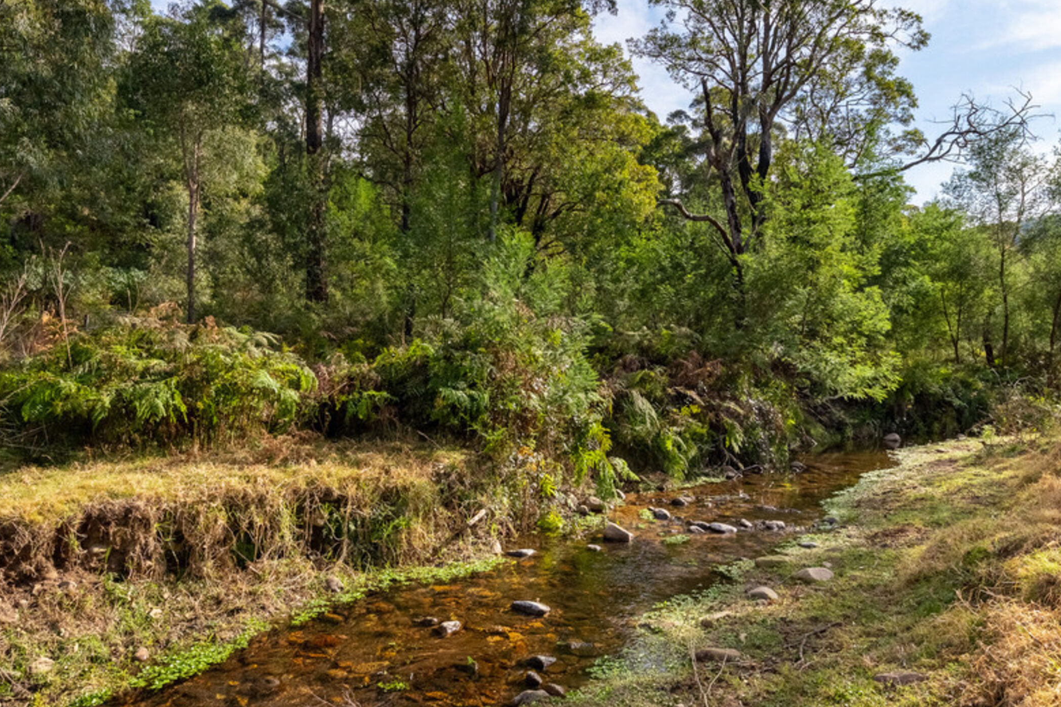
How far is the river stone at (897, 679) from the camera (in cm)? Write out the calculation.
Edge pixels: (873, 677), (927, 677)
Actual size ≈ 32.8 cm
Size in the image = 927 − 873 = 54 px
Focal length ≈ 630 px
Distance = focal length × actual size / size in the image = 630 × 32.8 / 54 = 382.7 cm
